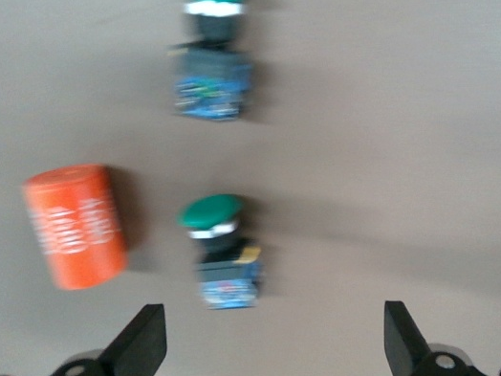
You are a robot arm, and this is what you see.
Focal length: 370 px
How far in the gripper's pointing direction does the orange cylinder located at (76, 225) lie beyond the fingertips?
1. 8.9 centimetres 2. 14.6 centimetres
1
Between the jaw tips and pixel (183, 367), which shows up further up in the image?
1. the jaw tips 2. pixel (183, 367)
1
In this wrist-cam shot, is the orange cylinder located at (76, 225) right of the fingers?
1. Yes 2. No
2
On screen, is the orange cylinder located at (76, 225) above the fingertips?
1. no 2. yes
2
